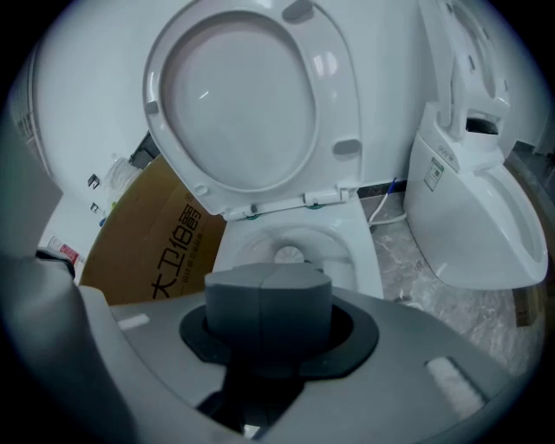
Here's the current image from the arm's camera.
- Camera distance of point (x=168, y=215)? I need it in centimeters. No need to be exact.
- 35 cm
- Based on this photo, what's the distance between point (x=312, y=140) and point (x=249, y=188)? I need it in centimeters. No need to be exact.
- 15 cm
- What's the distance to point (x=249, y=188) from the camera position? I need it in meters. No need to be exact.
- 0.26 m
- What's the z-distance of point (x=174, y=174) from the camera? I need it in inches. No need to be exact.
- 15 in
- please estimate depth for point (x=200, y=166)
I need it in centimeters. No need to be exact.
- 22 cm
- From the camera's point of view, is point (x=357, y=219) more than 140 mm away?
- yes
